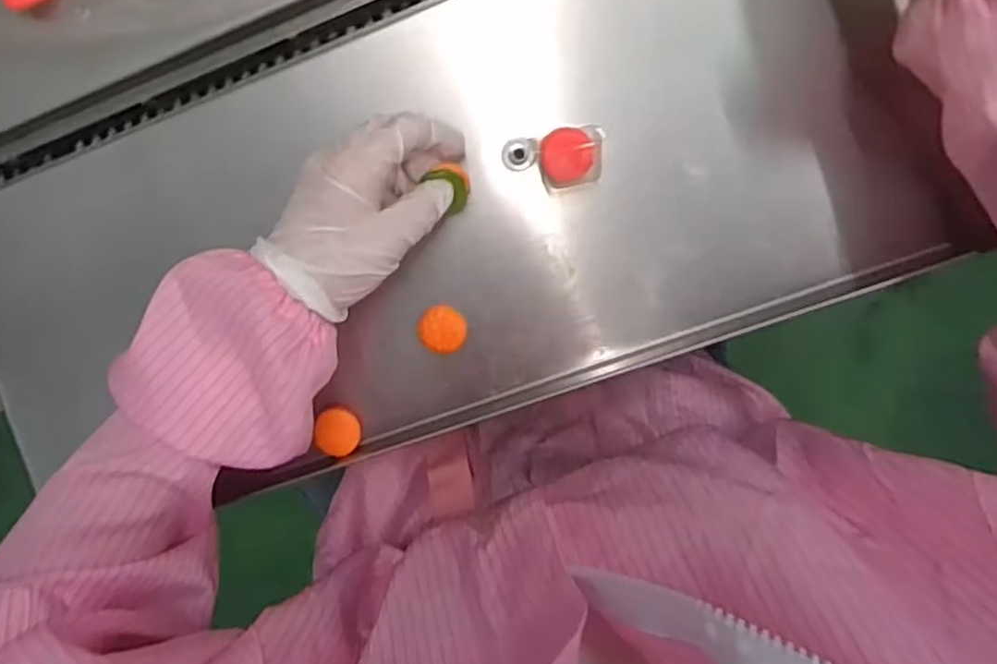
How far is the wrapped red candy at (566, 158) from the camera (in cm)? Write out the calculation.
Edges: (538, 158), (602, 158)
Real span ≈ 3.6 cm
Apparent span = 602 − 538 = 64 px
Focal length ≈ 690 px
Depth = focal length × real span ÷ apparent span = 690 × 3.6 ÷ 64 = 38.8 cm
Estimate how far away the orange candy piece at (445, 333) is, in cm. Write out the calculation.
Edges: (417, 329), (468, 329)
Real span ≈ 3.0 cm
Apparent span = 468 − 417 = 51 px
Depth = focal length × real span ÷ apparent span = 690 × 3.0 ÷ 51 = 40.6 cm
